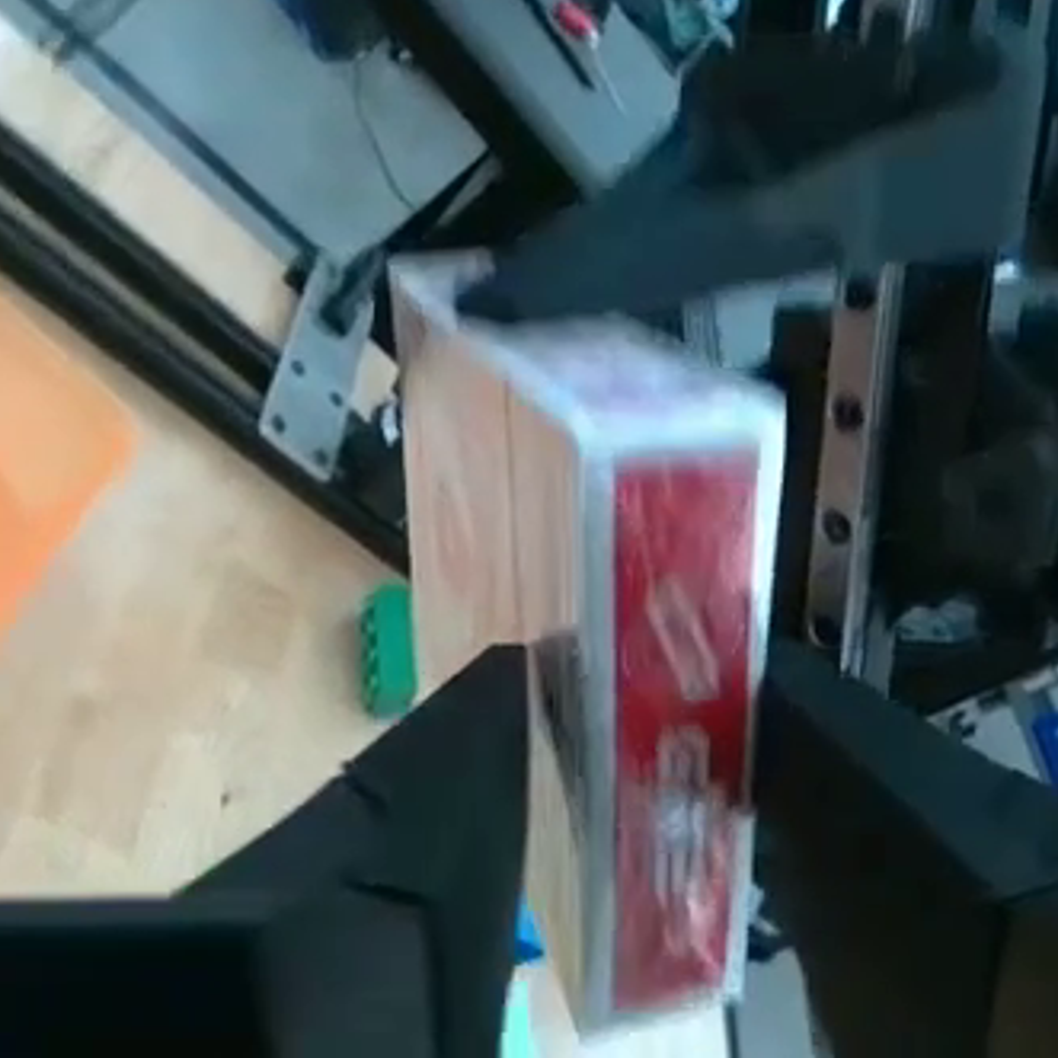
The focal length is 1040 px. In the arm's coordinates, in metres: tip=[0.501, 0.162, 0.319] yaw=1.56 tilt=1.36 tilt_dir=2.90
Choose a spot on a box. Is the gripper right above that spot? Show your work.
Box: pixel (631, 746)
Where the gripper would land: left of the image
Offset right in the image ≈ -0.006 m (as if seen from straight overhead; perspective puts the point's pixel right of the landing spot)
Offset up in the image ≈ -0.014 m
Image right, in the arm's axes = (cos(yaw), sin(yaw)) = (cos(1.56), sin(1.56)) = (0.011, 1.000)
Image up, in the arm's axes = (-sin(yaw), cos(yaw)) = (-1.000, 0.011)
Move = offset right × image right + offset up × image up = -0.006 × (0.011, 1.000) + (-0.014) × (-1.000, 0.011) = (0.014, -0.006) m
Goal = tip + move = (0.501, 0.162) + (0.014, -0.006) = (0.515, 0.156) m
Distance to move = √(0.014² + (-0.006)²) = 0.015 m
Lined up (within 0.02 m)? 0.015 < 0.02, so yes
